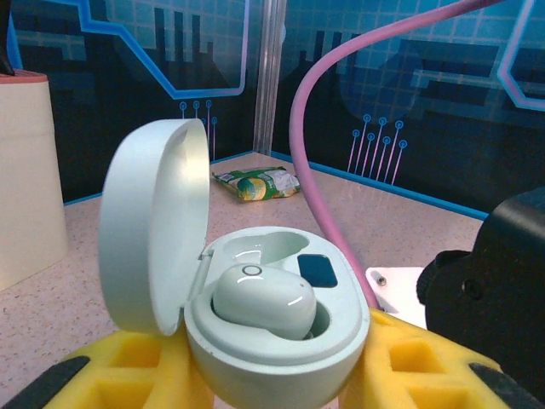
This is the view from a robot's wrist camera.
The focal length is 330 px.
- Please verify whether the lens is less than 200 millimetres from pixel (543, 255).
= yes
- what depth is the glossy white seated earbud at pixel (262, 298) at
(Unit: millimetres) Digits only.
= 63
- What's the spatial distance between the glossy white seated earbud at pixel (262, 298) and pixel (113, 349)? (Unit: millimetres) Digits only.
= 31
- Could you work out the distance between pixel (497, 346) and the beige container at pixel (30, 169)? (Unit: millimetres) Digits only.
= 379
- Determine whether the beige container at pixel (30, 169) or pixel (113, 349) is closer to the camera.
= pixel (113, 349)
- Which one is more distant from the lens: pixel (56, 290) or the green packet at pixel (255, 183)?
= green packet at pixel (255, 183)
- Does pixel (520, 100) lie beyond 400 millimetres of the camera?
= yes
